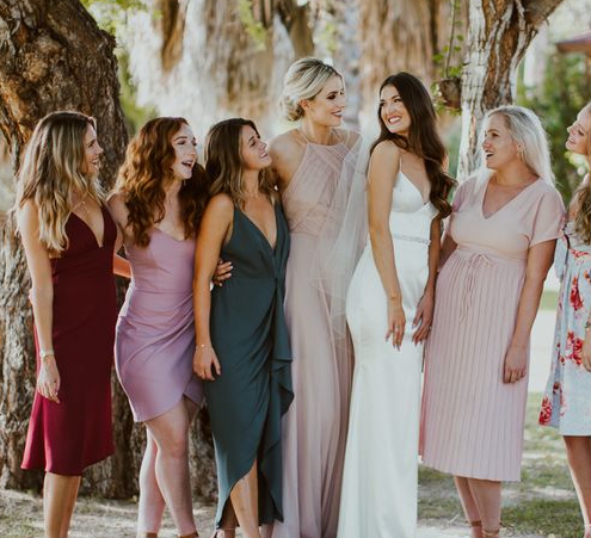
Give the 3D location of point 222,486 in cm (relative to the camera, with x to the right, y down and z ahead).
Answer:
(-33, 98, 504)

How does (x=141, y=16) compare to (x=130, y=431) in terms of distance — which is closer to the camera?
(x=130, y=431)

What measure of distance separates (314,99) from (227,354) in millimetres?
1283

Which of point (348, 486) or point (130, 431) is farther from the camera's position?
point (130, 431)

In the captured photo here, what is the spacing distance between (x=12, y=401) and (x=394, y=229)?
268 cm

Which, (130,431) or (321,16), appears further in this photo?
(321,16)

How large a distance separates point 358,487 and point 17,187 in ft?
7.08

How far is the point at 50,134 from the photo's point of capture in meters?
4.76

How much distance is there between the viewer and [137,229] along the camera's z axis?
499 cm

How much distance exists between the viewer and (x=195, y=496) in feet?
21.7

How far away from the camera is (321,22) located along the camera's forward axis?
52.6 feet

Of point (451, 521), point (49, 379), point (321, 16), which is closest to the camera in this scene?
point (49, 379)

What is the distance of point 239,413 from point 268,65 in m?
12.1

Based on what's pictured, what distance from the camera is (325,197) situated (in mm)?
5290

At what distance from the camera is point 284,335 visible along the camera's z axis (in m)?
5.10

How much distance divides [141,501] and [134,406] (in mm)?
508

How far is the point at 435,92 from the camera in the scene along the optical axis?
25.5 feet

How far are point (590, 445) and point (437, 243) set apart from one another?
1201 millimetres

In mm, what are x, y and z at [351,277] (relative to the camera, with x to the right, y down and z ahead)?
(266, 39, 5282)

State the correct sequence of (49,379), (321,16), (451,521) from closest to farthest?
(49,379), (451,521), (321,16)

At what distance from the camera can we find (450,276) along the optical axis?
5.27m

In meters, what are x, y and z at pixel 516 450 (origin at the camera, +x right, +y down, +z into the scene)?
(1.02, 0.84, 5.19)

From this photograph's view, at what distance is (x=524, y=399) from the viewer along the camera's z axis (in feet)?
17.4
